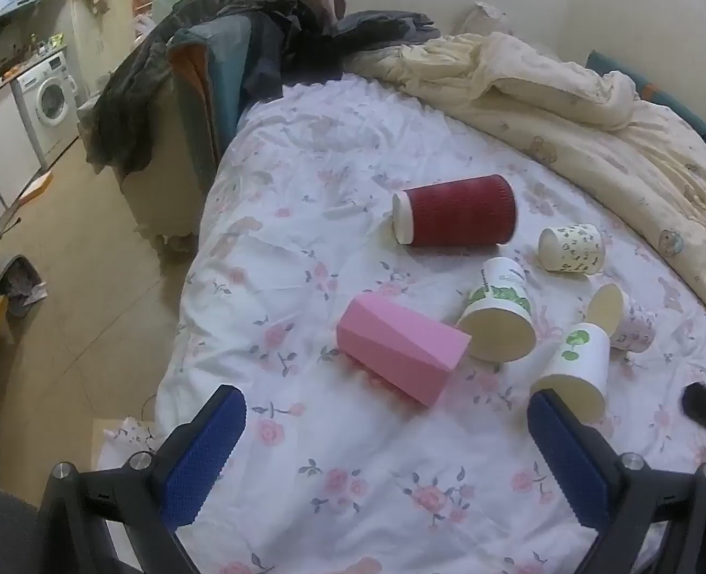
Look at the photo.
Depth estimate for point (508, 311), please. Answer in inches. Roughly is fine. 9 inches
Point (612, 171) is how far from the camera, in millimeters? 421 millimeters
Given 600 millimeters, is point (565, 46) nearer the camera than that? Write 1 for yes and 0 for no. 0
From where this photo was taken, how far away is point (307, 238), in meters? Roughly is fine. 0.34 meters
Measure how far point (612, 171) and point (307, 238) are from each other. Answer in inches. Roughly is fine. 21 inches
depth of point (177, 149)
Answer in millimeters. 673 millimeters
